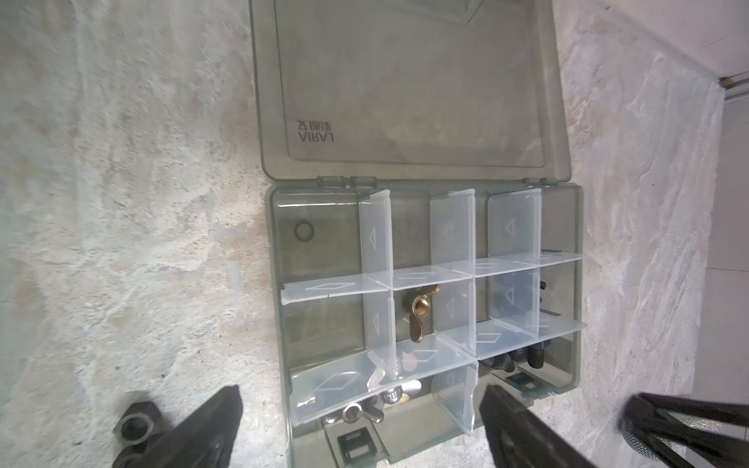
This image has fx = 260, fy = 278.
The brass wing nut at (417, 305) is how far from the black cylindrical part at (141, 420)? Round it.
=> roughly 22 centimeters
